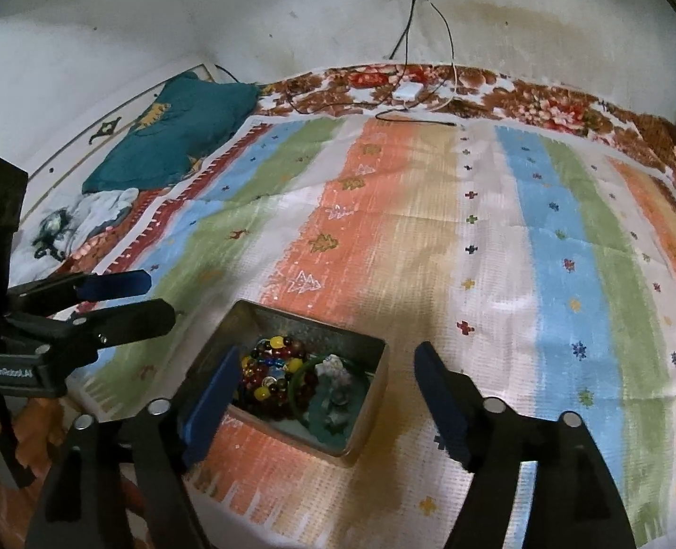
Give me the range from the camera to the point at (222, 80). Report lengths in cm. 101.6 centimetres
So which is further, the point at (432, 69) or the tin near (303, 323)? The point at (432, 69)
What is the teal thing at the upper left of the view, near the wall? A pillow or cushion
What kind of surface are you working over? A striped, multicoloured woven cloth
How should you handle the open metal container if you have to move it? Grip it by its sides and keep it level so the beads inside don't spill.
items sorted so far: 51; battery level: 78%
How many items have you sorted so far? 51 items
